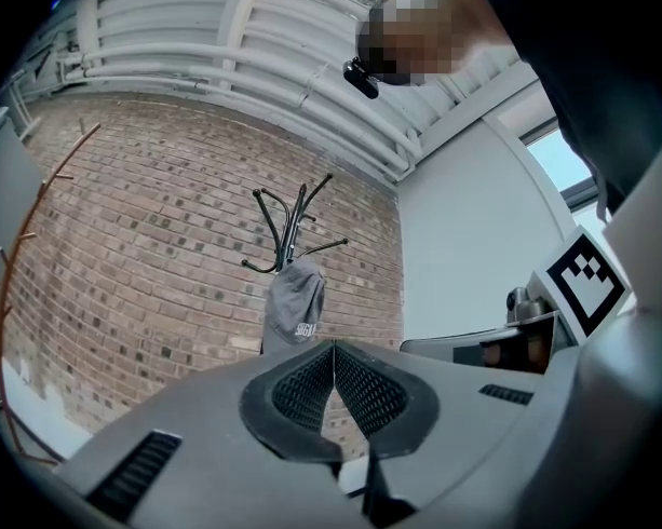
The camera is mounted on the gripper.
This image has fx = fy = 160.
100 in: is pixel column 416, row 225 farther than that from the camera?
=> no
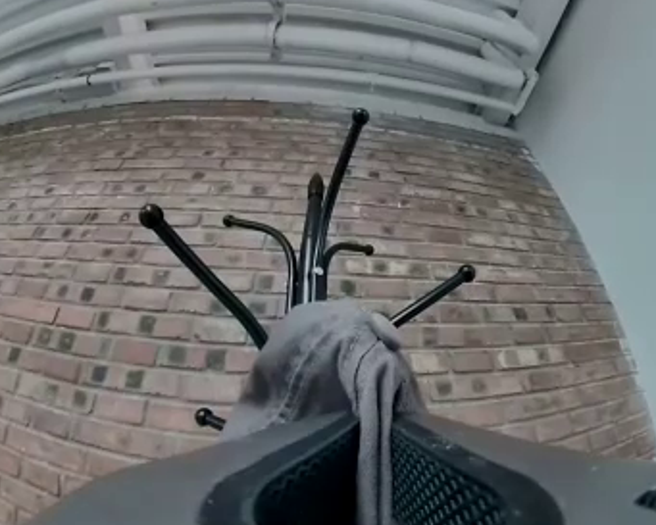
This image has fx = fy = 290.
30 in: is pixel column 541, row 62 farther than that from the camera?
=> yes
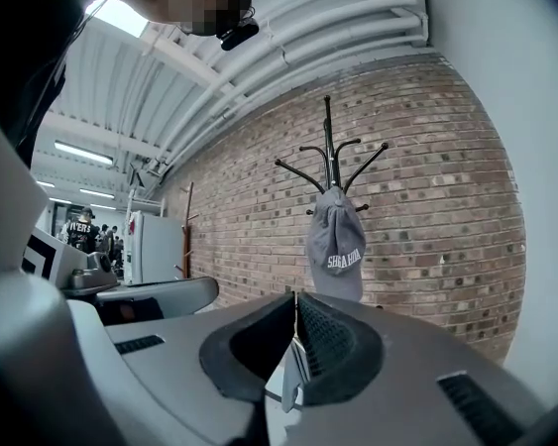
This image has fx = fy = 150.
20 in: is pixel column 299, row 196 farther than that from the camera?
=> yes
